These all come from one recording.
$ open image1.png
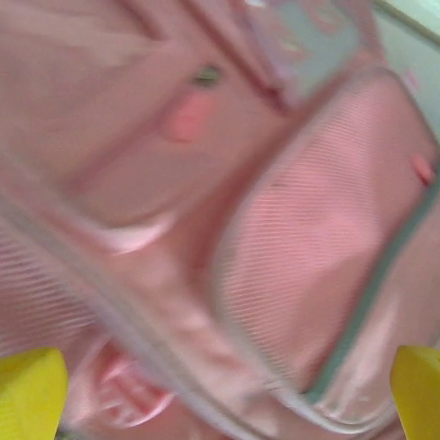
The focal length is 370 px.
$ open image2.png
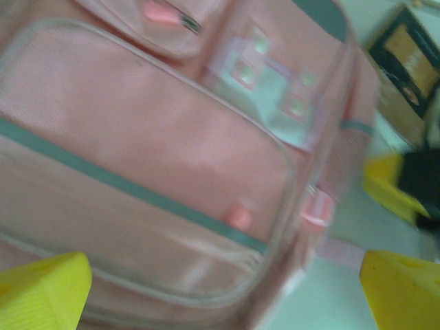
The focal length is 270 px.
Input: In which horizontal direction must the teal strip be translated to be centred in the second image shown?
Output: left
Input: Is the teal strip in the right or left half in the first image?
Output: right
